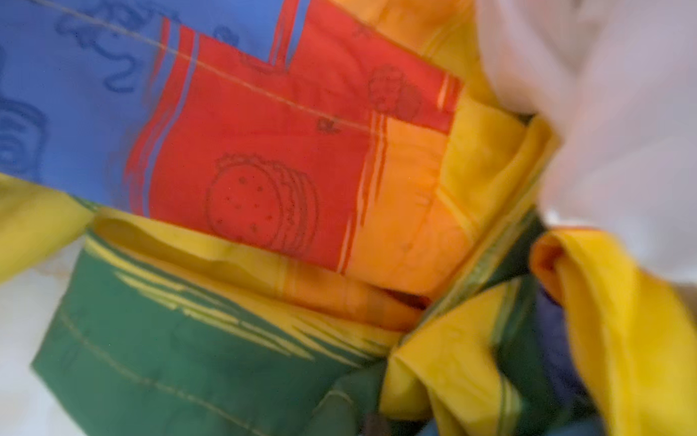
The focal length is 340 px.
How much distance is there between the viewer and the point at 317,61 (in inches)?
4.42

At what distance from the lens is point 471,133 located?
0.11 meters

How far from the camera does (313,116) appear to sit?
0.348ft

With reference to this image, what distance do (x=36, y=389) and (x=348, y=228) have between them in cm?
10.6

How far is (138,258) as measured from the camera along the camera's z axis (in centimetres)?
10.3

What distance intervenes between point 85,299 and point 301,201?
0.07m

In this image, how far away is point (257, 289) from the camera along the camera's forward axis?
0.11 meters

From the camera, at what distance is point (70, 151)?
0.286 ft

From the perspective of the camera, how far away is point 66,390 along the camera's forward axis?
10.0 centimetres

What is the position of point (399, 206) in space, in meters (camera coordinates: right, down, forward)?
(0.016, -0.003, 0.104)

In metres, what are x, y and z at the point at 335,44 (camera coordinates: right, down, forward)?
(-0.004, -0.053, 0.115)

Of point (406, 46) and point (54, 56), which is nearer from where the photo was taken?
point (54, 56)

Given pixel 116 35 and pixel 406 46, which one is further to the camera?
pixel 406 46

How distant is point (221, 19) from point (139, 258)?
7.3cm

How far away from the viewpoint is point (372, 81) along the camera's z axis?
113mm

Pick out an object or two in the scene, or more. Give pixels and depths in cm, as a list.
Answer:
- striped cloth (266, 162): 9.9 cm

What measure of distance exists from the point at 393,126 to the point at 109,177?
0.263ft

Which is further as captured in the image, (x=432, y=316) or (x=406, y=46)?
(x=406, y=46)
